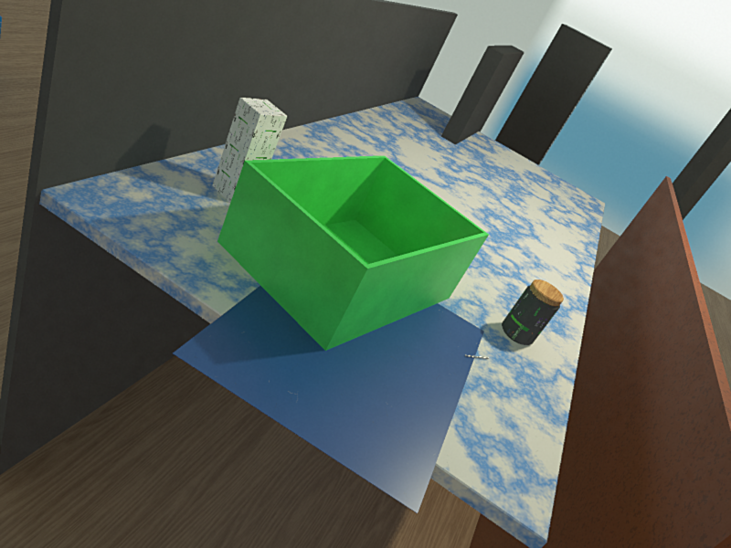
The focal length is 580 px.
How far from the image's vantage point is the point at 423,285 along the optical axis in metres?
1.066

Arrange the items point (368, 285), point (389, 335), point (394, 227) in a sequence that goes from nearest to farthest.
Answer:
1. point (368, 285)
2. point (389, 335)
3. point (394, 227)

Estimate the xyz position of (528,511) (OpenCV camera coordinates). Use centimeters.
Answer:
(23.4, 34.2, 82.9)

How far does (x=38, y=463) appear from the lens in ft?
4.614

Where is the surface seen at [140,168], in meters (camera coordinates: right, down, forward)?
(-0.447, -0.209, 1.143)

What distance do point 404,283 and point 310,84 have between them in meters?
0.856

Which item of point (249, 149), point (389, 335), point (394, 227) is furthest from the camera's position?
point (394, 227)

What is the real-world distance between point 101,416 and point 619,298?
62.95 inches

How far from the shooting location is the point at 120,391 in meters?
1.656

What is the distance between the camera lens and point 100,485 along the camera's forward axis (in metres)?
1.425

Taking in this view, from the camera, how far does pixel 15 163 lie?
2331mm

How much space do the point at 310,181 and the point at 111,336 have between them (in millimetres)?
698

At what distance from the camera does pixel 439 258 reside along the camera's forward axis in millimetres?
1039

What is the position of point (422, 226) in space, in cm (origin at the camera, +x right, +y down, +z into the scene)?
(12.3, -10.1, 123.7)

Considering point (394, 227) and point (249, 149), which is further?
point (394, 227)

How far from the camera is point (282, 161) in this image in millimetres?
1026

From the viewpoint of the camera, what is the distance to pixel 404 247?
1275 mm

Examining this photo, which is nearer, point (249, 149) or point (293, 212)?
point (293, 212)

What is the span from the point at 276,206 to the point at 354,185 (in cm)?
34.1

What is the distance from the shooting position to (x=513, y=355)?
1.157 m

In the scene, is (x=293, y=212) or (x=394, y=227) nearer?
(x=293, y=212)

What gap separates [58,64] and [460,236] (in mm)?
765

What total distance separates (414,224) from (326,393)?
51.4 centimetres
